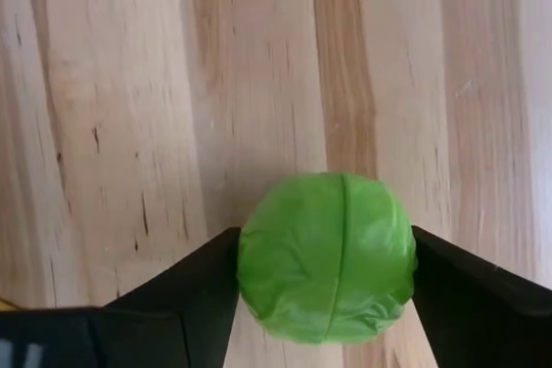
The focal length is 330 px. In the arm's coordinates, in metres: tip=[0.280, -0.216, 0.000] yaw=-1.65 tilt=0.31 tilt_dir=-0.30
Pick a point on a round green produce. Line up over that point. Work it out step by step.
Round green produce: at (326, 255)
Going straight down, the gripper lands at: (325, 241)
Offset right in the image ≈ -0.004 m
Offset up in the image ≈ 0.003 m
Image right, in the arm's axes = (cos(yaw), sin(yaw)) = (cos(-1.65), sin(-1.65)) = (-0.079, -0.997)
Image up, in the arm's axes = (-sin(yaw), cos(yaw)) = (0.997, -0.079)
Move = offset right × image right + offset up × image up = -0.004 × (-0.079, -0.997) + 0.003 × (0.997, -0.079) = (0.003, 0.004) m
Target = tip + move = (0.280, -0.216) + (0.003, 0.004) = (0.283, -0.212) m
Length of the move = √(0.003² + 0.004²) = 0.005 m
Lined up before the move (within 0.02 m)? 0.005 < 0.02, so yes
